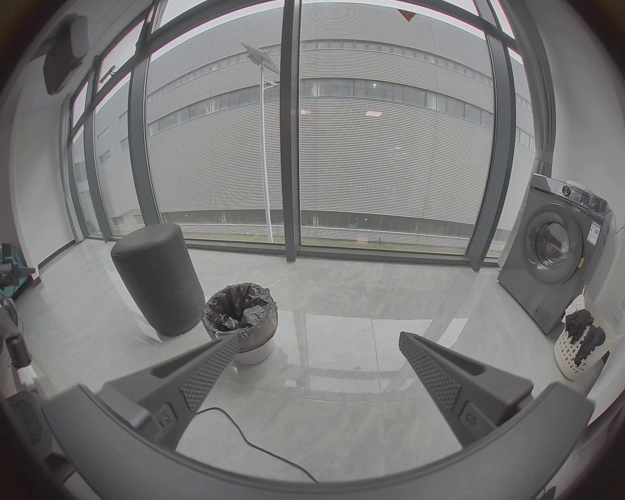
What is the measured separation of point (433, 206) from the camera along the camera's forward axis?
942 millimetres

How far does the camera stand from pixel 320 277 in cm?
100.0

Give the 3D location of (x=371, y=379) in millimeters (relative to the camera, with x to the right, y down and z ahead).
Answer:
(203, 448, 495)

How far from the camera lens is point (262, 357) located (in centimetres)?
56.2

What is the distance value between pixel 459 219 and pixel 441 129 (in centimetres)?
59.3

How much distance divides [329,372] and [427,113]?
4.464 ft

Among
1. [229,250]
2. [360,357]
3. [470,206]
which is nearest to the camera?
[360,357]

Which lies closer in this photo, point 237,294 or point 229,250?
point 237,294

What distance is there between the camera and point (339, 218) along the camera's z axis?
108.7 centimetres

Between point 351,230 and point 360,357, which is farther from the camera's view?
point 351,230

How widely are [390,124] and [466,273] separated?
3.543 feet

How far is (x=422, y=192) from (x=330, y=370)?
3.496ft

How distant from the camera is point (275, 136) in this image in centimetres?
91.3

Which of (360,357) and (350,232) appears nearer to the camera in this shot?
(360,357)

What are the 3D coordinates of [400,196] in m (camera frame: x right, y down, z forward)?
(0.538, -0.329, 0.956)

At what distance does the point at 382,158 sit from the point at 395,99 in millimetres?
358

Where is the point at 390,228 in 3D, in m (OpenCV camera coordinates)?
(0.506, -0.142, 1.058)

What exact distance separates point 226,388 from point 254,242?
3.238 feet

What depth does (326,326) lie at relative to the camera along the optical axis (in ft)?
2.376

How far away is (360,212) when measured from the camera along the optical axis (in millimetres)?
1046

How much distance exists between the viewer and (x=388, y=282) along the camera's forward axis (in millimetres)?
933

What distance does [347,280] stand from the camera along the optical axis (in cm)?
95.9

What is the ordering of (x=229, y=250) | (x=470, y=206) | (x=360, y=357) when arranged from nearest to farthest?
1. (x=360, y=357)
2. (x=470, y=206)
3. (x=229, y=250)
